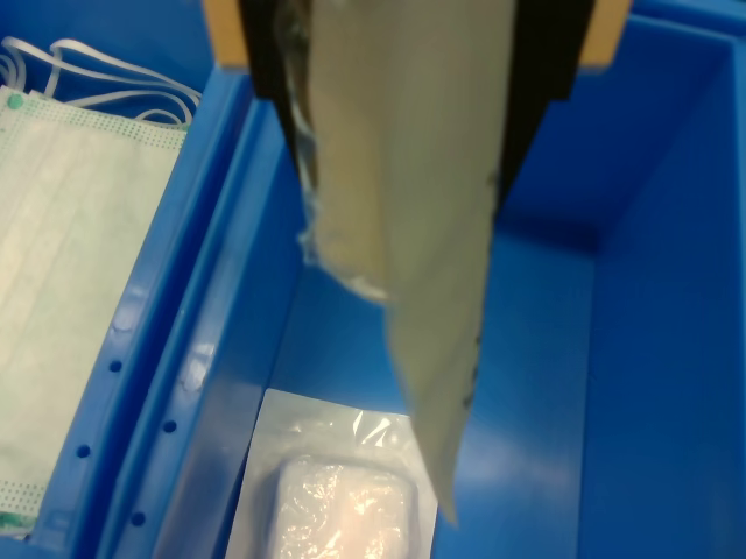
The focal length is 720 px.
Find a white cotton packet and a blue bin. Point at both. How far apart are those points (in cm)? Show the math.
White cotton packet: pixel (335, 486), depth: about 26.0 cm
Blue bin: pixel (602, 448), depth: about 28.7 cm
Gap in the image plane: about 10.5 cm
Depth gap = 28.7 - 26.0 = 2.7 cm
Distance = sqrt(gap in the image plane^2 + depth gap^2) = sqrt(10.5^2 + 2.7^2) = 10.8 cm
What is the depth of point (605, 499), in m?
0.272
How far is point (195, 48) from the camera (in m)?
0.322
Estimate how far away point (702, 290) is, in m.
0.235
